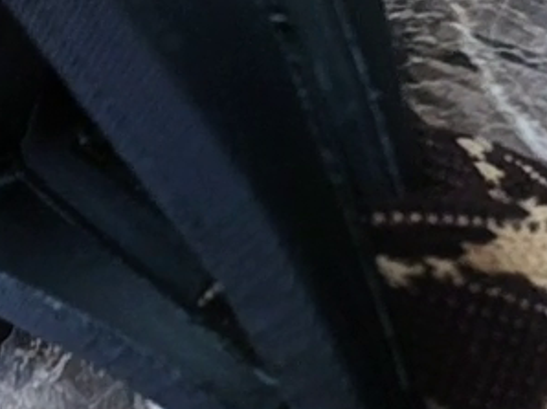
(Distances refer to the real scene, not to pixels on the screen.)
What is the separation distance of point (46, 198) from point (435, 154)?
44mm

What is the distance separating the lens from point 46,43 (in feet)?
0.141

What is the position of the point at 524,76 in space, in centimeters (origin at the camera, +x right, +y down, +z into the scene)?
(3.8, -2.1, 9.2)

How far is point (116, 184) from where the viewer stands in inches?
2.56

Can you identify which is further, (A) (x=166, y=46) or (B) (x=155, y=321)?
(B) (x=155, y=321)

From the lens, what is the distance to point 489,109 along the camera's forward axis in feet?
0.308

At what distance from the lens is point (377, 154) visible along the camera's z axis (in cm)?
6.0

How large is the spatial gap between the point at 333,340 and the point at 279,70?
0.074 feet

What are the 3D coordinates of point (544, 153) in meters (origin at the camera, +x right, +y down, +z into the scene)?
(0.040, -0.008, 0.088)

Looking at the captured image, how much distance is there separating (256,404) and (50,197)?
0.033 m

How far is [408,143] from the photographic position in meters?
0.063

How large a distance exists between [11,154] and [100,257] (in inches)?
0.67

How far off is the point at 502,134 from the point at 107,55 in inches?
2.68

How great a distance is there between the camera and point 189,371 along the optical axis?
6.3 cm

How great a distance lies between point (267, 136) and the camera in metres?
0.048

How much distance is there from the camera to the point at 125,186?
0.065 metres

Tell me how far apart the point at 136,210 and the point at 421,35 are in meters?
0.061

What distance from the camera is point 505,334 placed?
53 millimetres

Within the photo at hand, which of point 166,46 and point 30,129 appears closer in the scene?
point 166,46

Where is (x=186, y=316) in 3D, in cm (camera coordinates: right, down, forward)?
(-0.9, 1.2, 6.5)
